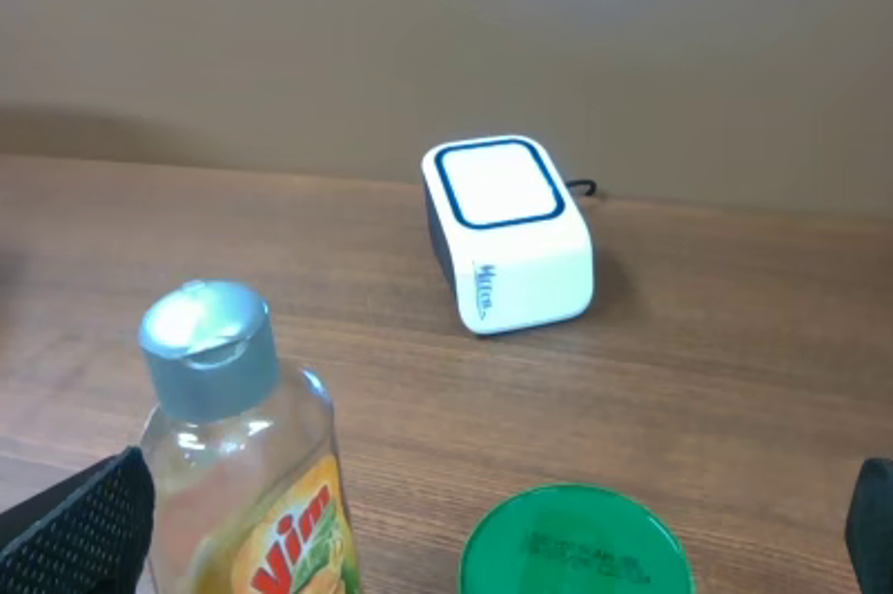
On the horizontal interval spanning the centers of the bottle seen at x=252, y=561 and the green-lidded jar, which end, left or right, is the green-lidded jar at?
right
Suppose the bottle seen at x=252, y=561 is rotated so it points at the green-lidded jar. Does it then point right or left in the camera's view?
right
